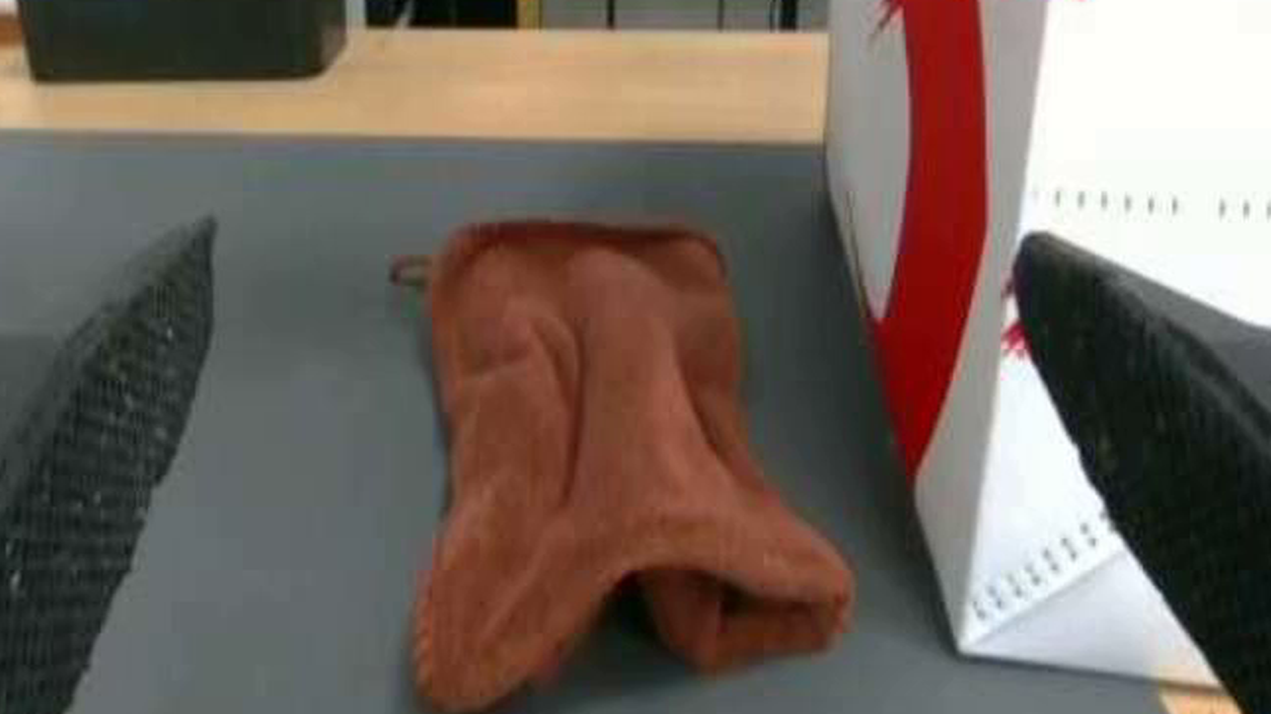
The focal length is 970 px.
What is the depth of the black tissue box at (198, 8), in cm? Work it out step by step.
Actual span ≈ 24.4 cm
Edge pixels: (18, 15), (341, 3)
Span in the image = sqrt((341 - 18)^2 + (15 - 3)^2) = 323 px
Depth = focal length * actual span / span in the image = 970 * 24.4 / 323 = 73.3 cm
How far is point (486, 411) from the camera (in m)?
0.29
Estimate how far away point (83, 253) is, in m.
0.47
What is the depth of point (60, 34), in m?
0.74
